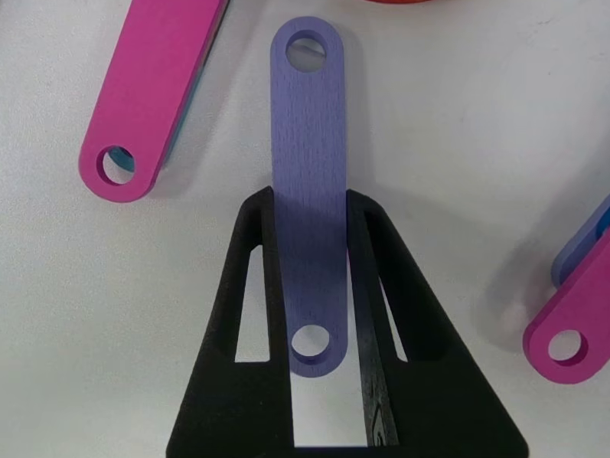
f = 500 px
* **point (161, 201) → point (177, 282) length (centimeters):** 2.3
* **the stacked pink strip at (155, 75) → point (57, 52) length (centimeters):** 3.2
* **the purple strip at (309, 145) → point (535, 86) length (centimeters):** 6.1
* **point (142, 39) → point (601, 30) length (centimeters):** 11.4
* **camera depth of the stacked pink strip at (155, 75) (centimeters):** 11.7
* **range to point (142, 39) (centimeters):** 11.5
